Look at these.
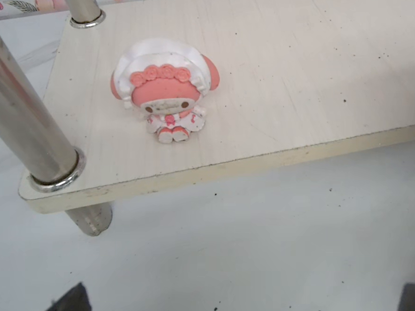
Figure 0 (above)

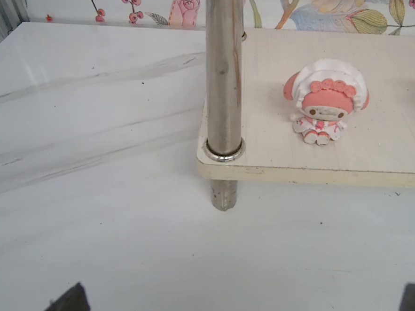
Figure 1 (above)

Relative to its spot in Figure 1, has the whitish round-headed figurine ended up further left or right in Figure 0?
left

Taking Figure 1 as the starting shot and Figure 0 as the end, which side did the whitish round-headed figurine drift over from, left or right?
right

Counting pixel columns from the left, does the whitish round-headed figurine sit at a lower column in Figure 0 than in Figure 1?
yes

